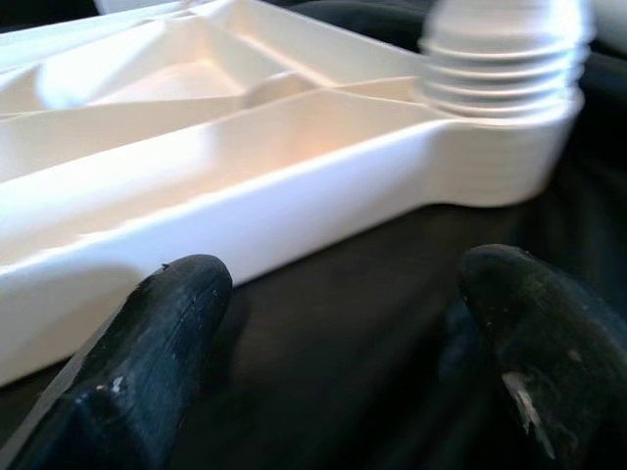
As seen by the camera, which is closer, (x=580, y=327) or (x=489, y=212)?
(x=580, y=327)

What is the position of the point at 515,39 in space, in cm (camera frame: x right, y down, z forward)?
(5.7, -5.4, 11.2)

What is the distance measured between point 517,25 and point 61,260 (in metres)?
0.13

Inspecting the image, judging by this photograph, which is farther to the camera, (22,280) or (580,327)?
(22,280)

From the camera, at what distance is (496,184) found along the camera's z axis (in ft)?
0.46

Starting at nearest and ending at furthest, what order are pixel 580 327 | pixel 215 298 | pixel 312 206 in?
pixel 580 327, pixel 215 298, pixel 312 206

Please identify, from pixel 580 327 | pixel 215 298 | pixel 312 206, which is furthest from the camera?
pixel 312 206

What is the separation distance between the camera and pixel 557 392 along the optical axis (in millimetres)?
64

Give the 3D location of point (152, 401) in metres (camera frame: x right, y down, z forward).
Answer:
(-0.025, 0.027, 0.063)

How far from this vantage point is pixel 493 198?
0.468 ft

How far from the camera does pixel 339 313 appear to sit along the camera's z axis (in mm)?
116

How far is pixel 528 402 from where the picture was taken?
0.07 m

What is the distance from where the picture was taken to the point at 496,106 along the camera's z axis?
0.403 feet

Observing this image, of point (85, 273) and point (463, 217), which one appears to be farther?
point (463, 217)

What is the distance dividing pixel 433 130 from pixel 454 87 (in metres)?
0.01

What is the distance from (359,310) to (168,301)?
6.2 centimetres

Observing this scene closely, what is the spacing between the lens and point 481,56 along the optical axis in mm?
116

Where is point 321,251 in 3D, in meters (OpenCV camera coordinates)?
(0.003, 0.007, 0.137)

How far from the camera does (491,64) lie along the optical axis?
11.6cm

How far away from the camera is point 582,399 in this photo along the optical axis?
6.1cm

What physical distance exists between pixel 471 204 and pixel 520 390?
3.37 inches

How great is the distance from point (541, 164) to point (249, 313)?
4.35 inches
